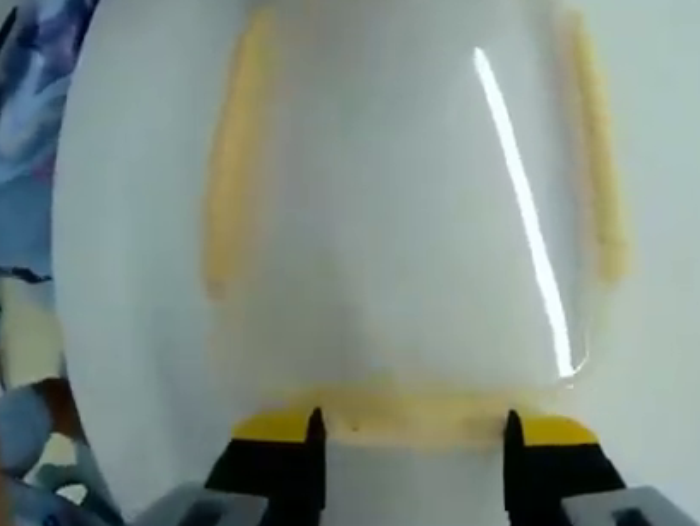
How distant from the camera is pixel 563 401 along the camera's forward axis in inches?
4.23

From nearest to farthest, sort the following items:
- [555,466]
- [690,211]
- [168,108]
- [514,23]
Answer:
[555,466]
[690,211]
[514,23]
[168,108]

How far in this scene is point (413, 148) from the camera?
12.6 centimetres

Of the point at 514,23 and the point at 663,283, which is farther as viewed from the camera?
the point at 514,23

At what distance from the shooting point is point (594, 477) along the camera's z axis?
5.8 centimetres

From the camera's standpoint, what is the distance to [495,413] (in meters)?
0.112

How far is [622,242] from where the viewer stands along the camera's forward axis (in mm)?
108

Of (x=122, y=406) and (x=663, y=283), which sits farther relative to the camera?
(x=122, y=406)

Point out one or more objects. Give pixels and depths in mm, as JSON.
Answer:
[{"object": "storage box", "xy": [404, 182], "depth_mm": 125}]

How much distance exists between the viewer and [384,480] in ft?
0.383

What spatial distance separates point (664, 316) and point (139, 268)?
0.224 metres

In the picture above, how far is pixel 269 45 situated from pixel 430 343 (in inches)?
5.75

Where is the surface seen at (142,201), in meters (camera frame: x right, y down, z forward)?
(-0.098, -0.027, 0.147)

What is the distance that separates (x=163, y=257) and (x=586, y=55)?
20.7 cm

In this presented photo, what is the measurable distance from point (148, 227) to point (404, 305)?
11.7cm

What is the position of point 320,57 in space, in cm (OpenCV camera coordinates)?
(-1.6, -8.8, 13.7)

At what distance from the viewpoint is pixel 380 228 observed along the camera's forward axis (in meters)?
0.125

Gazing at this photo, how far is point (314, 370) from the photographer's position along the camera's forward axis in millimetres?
125
